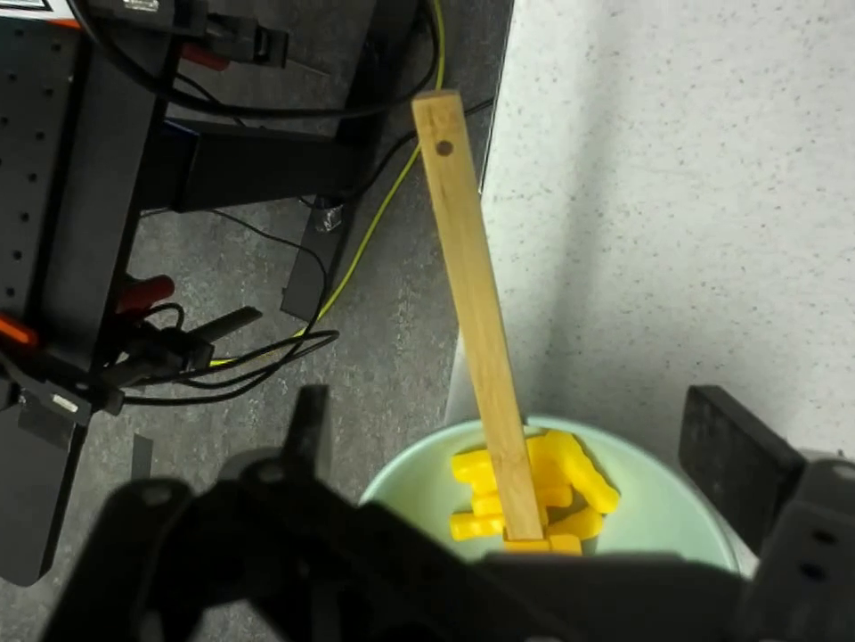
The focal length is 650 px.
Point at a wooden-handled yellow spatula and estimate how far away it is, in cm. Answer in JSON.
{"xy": [482, 325], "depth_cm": 23.9}
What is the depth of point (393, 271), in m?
1.202
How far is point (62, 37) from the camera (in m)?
0.354
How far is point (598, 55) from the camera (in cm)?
31.1
